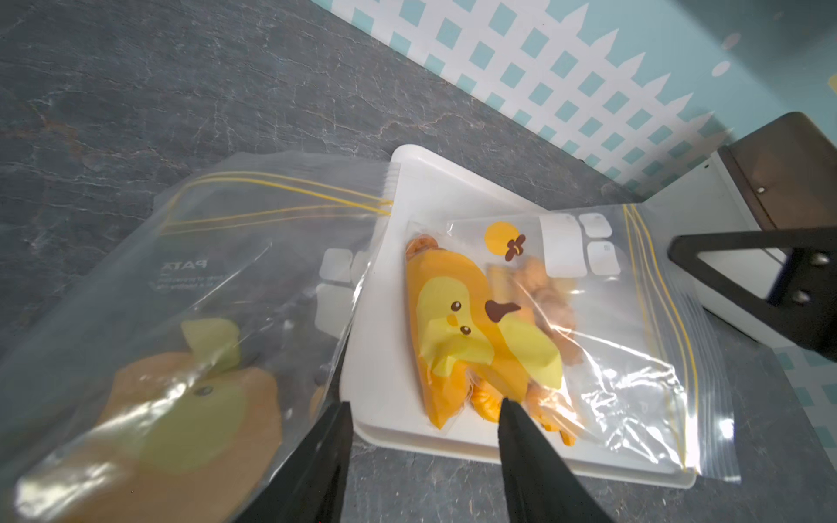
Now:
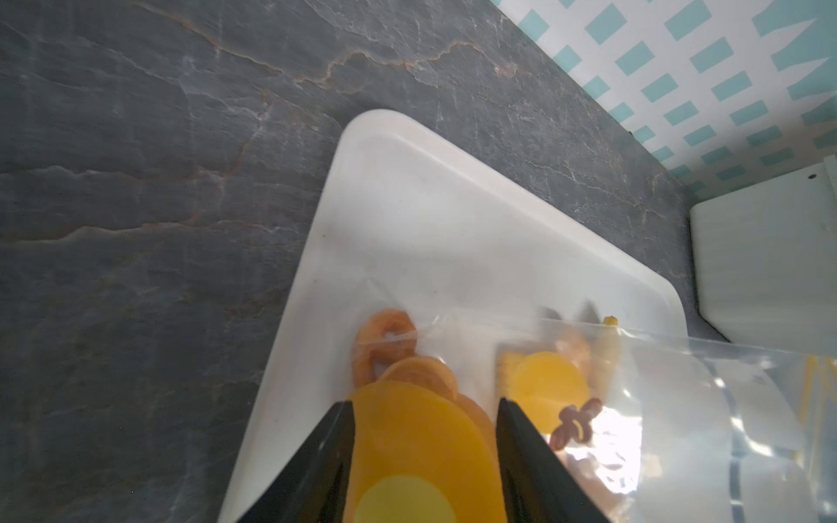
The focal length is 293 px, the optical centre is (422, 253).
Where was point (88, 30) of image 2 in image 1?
[291, 121]
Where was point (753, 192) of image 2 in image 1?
[676, 185]
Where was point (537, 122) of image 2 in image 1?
[502, 152]
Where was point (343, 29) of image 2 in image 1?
[385, 113]
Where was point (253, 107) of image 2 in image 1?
[351, 147]
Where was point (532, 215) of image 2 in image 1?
[503, 200]
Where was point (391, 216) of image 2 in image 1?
[419, 194]
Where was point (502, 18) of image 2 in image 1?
[472, 99]
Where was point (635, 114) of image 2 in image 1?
[580, 147]
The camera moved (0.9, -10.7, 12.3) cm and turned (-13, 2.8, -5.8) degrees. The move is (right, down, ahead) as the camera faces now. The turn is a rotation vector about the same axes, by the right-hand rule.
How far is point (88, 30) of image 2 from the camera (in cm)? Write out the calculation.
Match in image 1: (291, 121)
Lens distortion: small, but non-square pixels can throw off triangulation
Depth by eye ≈ 11.4 cm
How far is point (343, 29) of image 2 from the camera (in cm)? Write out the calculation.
Match in image 1: (385, 113)
Lens distortion: small, but non-square pixels can throw off triangulation
Depth by eye ≈ 17.8 cm
